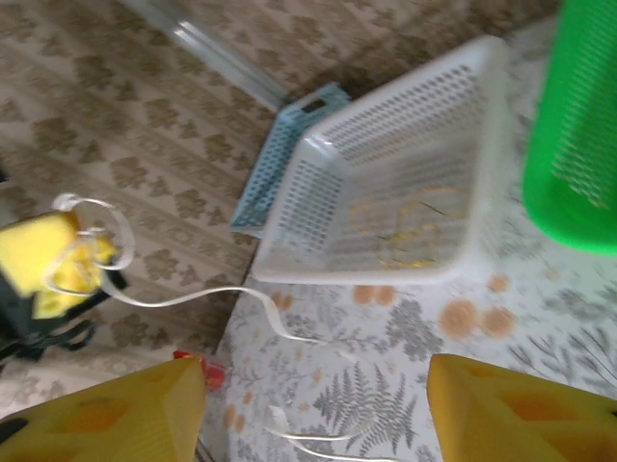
> How far to the left or right of where the gripper is pointing is the green basket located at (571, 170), in m?
right: 0.20
> Give the along-axis distance from the fingertip plane to the green basket. Report lengths in m.
0.21
